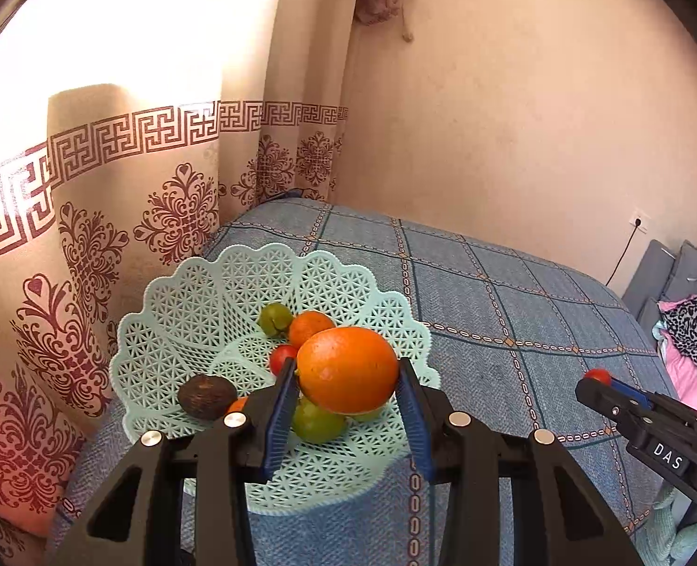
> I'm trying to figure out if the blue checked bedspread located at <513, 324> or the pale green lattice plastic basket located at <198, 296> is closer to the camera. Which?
the pale green lattice plastic basket
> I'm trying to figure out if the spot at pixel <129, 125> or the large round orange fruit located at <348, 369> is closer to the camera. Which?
the large round orange fruit located at <348, 369>
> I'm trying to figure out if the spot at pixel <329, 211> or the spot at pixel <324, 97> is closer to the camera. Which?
the spot at pixel <329, 211>
